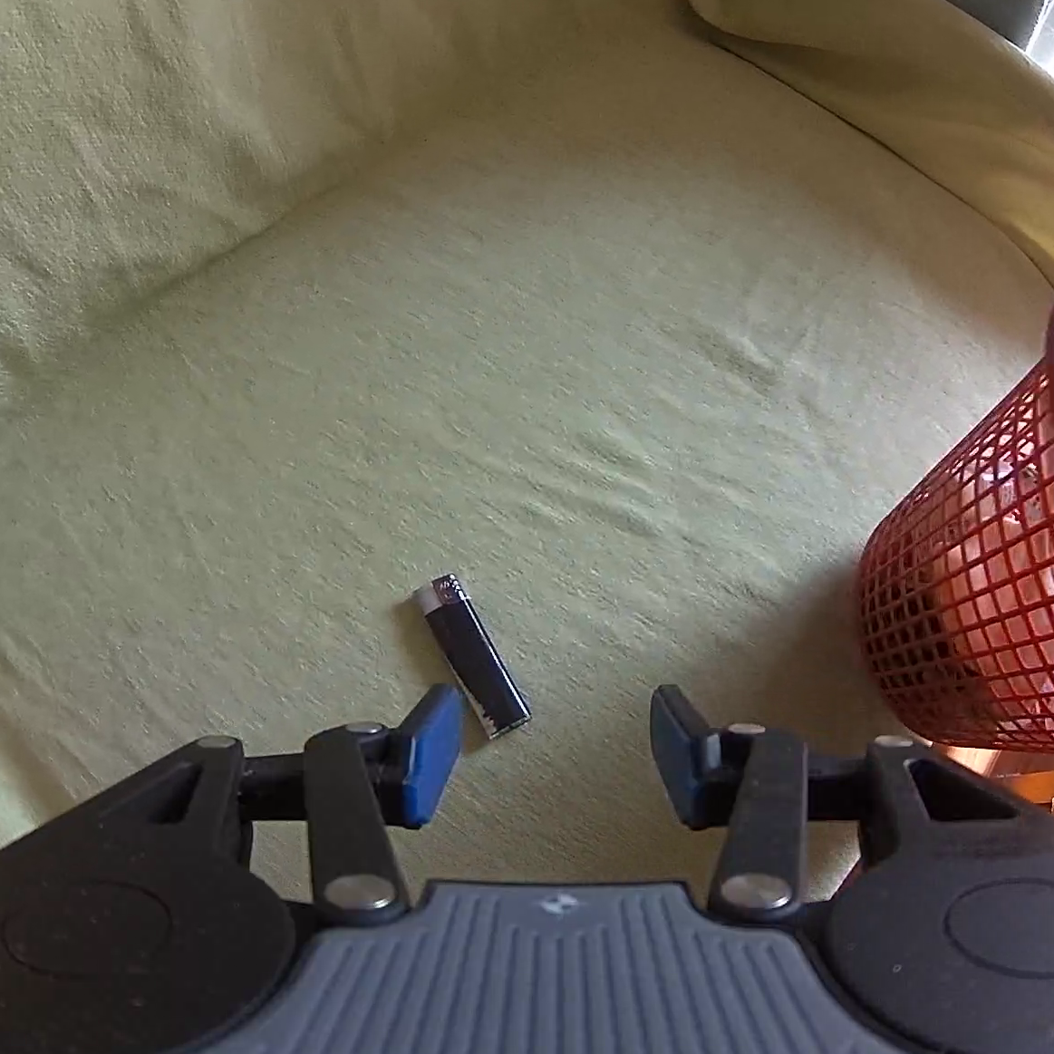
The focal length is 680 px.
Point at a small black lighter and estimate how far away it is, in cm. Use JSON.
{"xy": [477, 661], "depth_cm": 32.5}
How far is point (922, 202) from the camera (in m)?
0.508
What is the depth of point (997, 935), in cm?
4.8
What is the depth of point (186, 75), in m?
0.249
